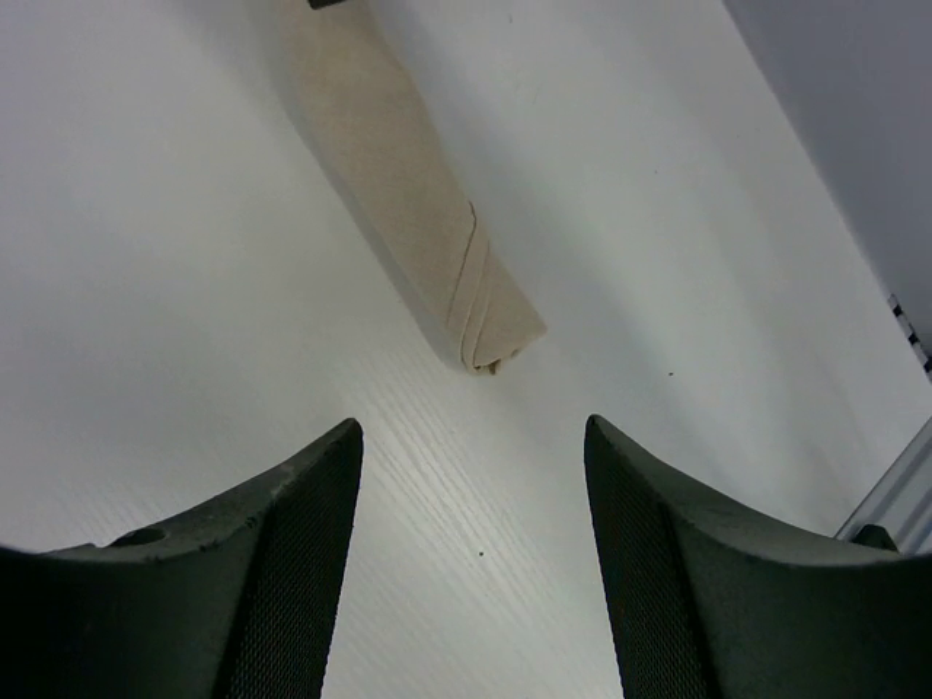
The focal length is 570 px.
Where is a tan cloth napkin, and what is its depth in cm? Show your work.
Position in the image: (373, 131)
Edges: (357, 200), (442, 154)
Apparent size = √((442 − 357)² + (200 − 154)²) = 97 px
True size ≈ 4.9 cm
Distance = focal length × true size ÷ apparent size = 570 × 4.9 ÷ 97 = 28.8 cm
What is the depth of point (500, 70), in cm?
34.3
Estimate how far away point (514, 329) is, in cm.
29.3
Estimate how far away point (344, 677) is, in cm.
28.4
